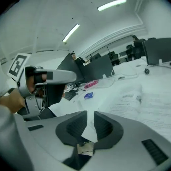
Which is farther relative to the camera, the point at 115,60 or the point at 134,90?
the point at 115,60

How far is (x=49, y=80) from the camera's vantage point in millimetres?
98

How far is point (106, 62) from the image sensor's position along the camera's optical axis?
48.3cm

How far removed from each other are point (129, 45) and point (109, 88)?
267.0 cm

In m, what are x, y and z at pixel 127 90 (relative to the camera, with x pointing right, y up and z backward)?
(0.243, -0.032, -0.238)

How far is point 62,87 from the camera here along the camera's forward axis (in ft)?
0.473

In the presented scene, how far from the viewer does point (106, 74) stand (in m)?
0.556

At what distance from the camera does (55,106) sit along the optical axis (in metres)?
0.643

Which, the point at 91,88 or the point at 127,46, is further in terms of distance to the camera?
the point at 127,46

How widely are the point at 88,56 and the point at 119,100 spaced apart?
4.166 meters

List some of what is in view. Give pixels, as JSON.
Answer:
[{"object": "book", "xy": [149, 107]}]

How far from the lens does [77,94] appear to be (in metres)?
0.607

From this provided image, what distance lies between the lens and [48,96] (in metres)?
0.131

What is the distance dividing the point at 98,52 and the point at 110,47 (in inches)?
34.51

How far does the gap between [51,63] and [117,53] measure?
4083 mm

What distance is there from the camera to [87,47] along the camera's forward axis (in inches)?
112.28

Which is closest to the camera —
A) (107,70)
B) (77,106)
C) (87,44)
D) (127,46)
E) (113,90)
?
(113,90)

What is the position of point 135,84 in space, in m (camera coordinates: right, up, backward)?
(0.322, 0.011, -0.237)
